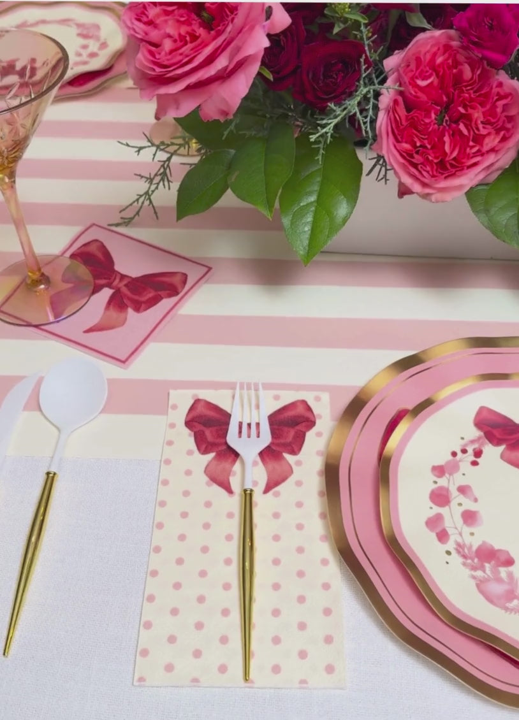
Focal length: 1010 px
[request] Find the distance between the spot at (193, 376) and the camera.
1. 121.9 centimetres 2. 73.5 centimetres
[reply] 2
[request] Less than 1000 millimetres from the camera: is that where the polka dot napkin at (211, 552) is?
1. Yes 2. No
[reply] 1
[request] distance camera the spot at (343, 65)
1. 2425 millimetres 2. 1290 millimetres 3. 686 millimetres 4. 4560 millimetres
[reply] 3
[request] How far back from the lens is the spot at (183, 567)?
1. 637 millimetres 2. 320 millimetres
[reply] 1
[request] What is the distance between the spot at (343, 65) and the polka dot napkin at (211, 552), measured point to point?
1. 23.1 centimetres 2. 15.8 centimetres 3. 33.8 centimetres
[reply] 3
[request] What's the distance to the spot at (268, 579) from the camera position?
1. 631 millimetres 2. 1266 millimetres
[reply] 1
